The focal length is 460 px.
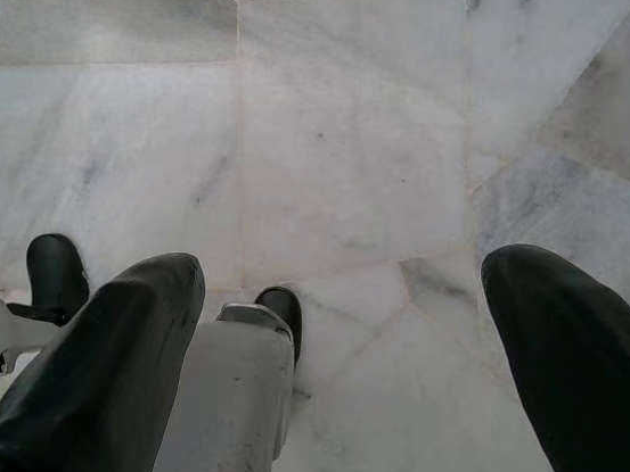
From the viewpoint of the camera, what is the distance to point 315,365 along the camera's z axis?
63.4 centimetres

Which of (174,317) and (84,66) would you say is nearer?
(174,317)

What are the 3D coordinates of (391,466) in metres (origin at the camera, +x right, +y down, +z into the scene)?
(0.104, 0.317, 0.635)

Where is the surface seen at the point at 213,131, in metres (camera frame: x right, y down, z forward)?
(-0.139, -0.144, 0.622)

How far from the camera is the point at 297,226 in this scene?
629 mm

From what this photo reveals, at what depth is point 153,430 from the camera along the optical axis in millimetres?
72

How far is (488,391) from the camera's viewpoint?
2.075ft

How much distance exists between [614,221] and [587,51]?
0.237m

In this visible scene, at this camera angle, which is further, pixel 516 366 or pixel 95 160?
pixel 95 160

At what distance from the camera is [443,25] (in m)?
0.624

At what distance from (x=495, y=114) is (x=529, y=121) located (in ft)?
0.158

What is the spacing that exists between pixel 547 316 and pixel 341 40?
2.015 ft

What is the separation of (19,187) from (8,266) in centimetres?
11.1

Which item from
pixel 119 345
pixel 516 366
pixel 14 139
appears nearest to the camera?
pixel 119 345

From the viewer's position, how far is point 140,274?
80mm

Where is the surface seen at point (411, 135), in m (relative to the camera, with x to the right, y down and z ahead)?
(0.132, -0.138, 0.628)

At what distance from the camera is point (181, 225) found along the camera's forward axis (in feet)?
2.048

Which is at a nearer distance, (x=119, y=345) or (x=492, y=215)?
(x=119, y=345)

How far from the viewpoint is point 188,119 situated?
62.1cm

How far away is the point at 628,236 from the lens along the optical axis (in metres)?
0.632

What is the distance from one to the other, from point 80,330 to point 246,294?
1.886 ft

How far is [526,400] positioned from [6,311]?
1.630ft

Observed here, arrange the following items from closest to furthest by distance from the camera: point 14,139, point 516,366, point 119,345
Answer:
point 119,345, point 516,366, point 14,139
